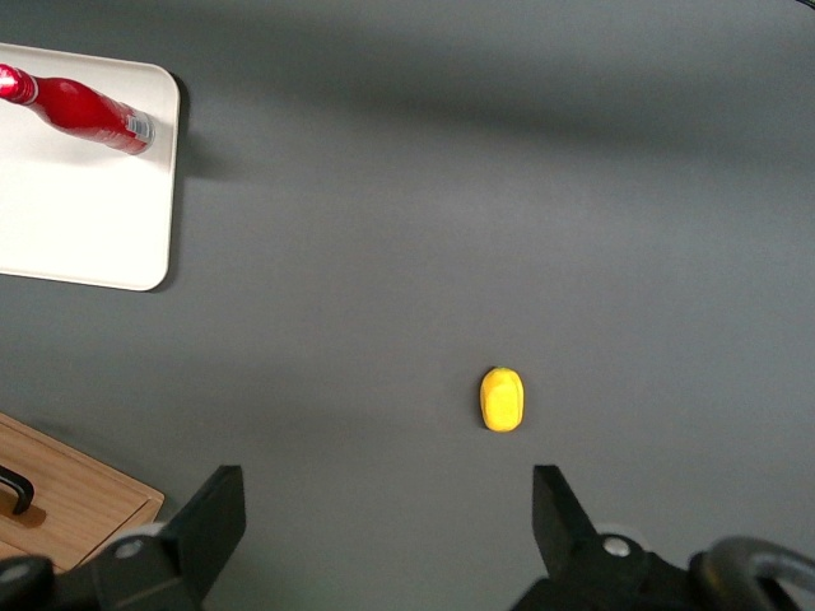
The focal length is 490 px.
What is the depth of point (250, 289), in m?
0.60
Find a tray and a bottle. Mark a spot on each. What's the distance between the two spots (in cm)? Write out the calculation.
Tray: at (85, 206), depth: about 59.0 cm
Bottle: at (74, 108), depth: about 45.5 cm
Difference in the image plane: about 10.3 cm
Depth difference = 59.0 - 45.5 = 13.5 cm
Straight-line distance = sqrt(difference in the image plane^2 + depth difference^2) = sqrt(10.3^2 + 13.5^2) = 17.0 cm
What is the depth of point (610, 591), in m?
0.08
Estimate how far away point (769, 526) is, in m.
0.65
